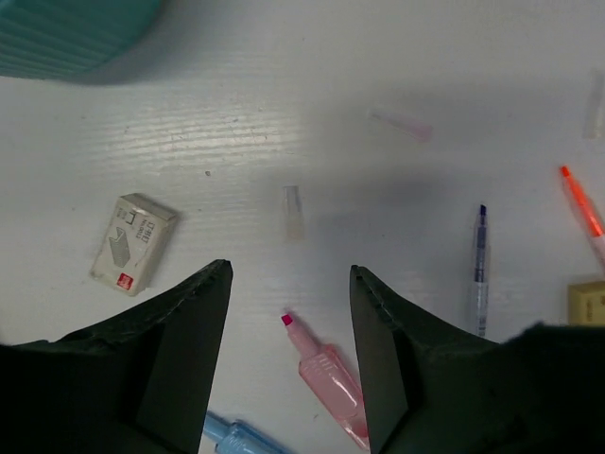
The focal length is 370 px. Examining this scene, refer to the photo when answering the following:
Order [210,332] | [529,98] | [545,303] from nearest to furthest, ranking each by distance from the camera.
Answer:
[210,332] → [529,98] → [545,303]

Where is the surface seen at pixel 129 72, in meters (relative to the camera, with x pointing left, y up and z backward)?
(0.097, 0.088, -0.205)

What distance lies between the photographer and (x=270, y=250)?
22.7 centimetres

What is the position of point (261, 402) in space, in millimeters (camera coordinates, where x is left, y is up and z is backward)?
(28, -118, -254)

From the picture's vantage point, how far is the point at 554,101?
19.9 centimetres

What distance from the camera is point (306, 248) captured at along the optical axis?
0.225m

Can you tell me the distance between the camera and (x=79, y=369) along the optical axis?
0.168ft

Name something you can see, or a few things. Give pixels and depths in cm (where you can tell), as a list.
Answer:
- grey pen (479, 274): 22.2 cm
- pink marker (326, 375): 23.6 cm
- small clear cap (294, 212)
- blue marker (236, 437): 25.1 cm
- white eraser box (133, 244): 21.4 cm

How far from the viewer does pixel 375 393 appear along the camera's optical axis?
9.3 centimetres

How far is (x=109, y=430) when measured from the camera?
2.53 inches

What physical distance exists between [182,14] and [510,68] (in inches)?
6.99

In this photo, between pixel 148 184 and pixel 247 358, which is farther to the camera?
pixel 247 358

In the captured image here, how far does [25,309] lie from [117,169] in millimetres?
119

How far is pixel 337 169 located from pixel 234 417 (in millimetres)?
184

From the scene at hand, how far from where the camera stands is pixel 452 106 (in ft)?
0.662

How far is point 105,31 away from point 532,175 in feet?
0.749

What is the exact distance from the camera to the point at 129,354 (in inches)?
2.58

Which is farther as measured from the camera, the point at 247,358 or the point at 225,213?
the point at 247,358
